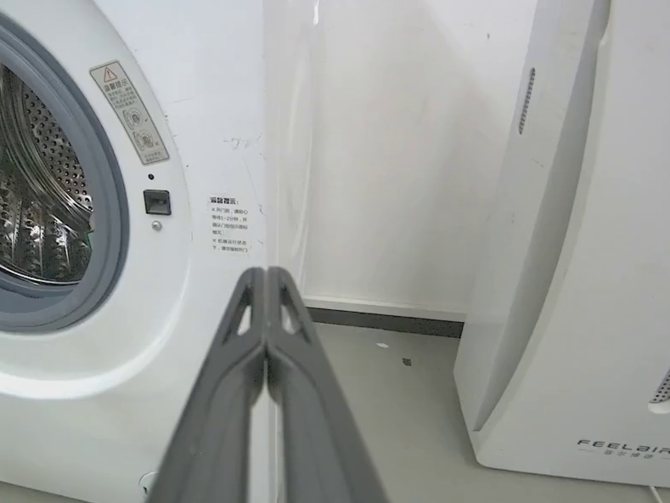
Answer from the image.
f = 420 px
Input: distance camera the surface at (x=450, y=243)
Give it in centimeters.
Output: 88.5 cm.
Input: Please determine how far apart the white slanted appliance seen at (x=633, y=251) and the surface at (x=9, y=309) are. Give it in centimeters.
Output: 68.0 cm.
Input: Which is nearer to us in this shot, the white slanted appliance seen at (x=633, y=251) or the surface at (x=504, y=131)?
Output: The white slanted appliance seen at (x=633, y=251).
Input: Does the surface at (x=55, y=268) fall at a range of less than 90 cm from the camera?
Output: Yep.
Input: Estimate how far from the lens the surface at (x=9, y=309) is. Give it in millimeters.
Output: 414 mm.
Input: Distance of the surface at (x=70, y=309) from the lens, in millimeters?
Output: 390 mm.
